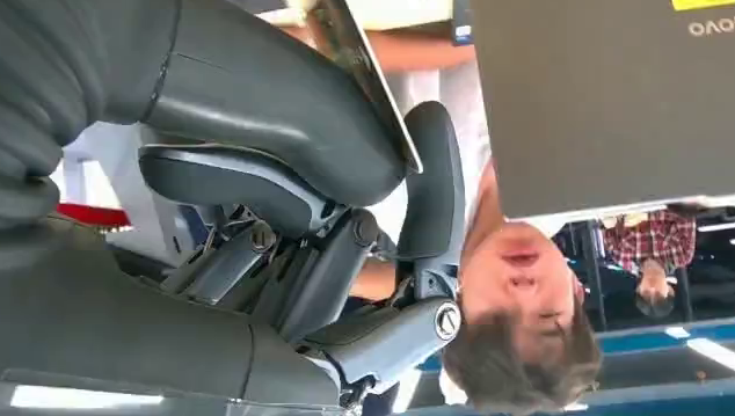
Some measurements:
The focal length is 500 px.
Q: What's the distance to pixel (446, 96) from the camera position in cm?
A: 68.0
Q: What's the distance to pixel (633, 89) from the camera position in cm?
A: 33.0
Q: What's the distance to pixel (516, 143) from the camera position in cm?
A: 33.3
Q: What's the distance to pixel (678, 66) from the camera position in cm?
A: 32.8
